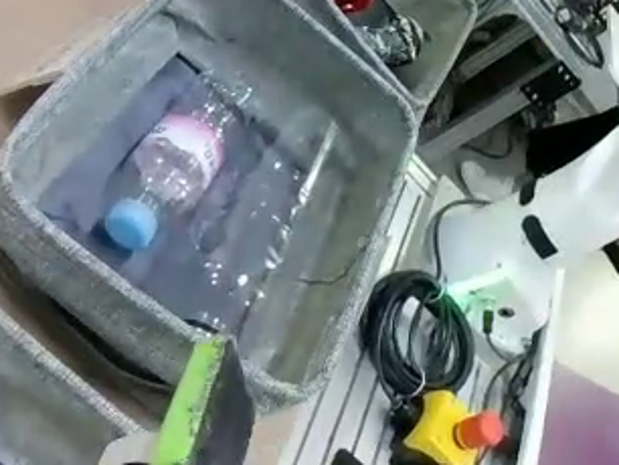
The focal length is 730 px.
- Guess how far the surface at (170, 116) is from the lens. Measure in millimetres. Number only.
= 548
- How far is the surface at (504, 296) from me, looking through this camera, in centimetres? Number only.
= 91
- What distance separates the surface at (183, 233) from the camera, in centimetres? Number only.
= 52
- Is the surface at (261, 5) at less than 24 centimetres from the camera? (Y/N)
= N
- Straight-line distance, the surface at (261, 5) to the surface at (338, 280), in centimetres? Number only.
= 23
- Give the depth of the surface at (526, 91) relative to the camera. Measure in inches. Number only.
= 75
